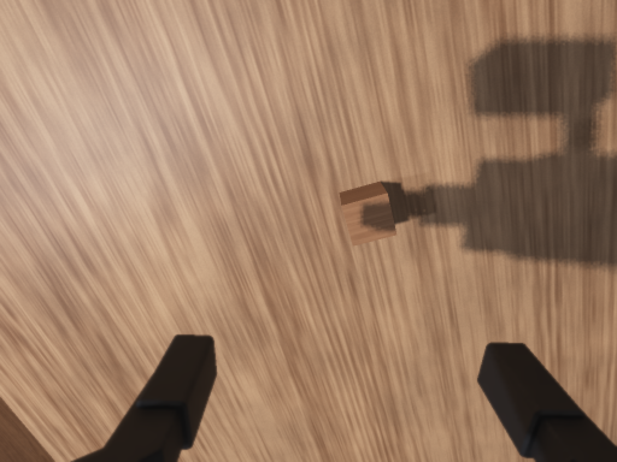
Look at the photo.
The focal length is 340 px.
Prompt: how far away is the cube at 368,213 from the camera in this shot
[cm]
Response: 17.7 centimetres

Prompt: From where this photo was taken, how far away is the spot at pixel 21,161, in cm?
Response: 19.7 centimetres

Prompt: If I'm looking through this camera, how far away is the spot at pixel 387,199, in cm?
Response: 17.3 centimetres

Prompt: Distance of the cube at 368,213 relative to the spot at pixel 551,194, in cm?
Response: 10.9 centimetres

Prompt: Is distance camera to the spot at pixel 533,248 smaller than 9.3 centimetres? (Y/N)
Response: N

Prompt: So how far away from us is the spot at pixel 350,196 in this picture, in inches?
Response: 7.3 inches

